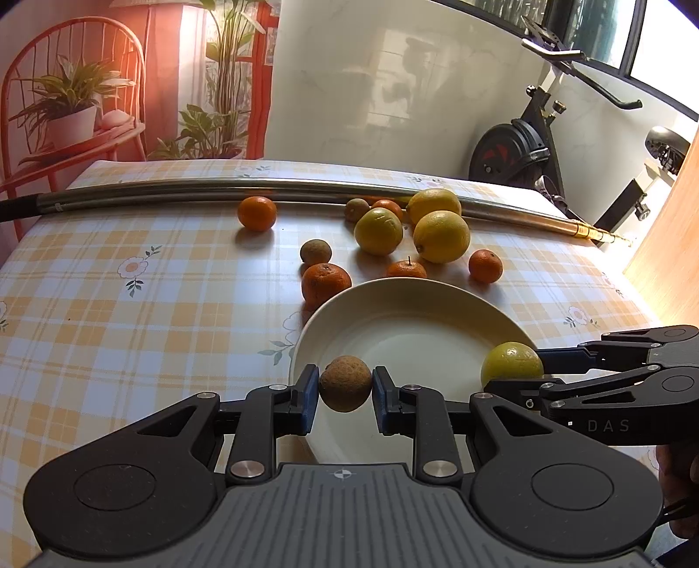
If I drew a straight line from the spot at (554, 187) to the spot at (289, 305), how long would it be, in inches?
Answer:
~38 inches.
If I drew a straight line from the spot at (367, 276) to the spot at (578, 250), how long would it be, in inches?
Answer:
~16 inches.
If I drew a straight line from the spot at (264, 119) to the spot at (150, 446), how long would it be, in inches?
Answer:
~48 inches.
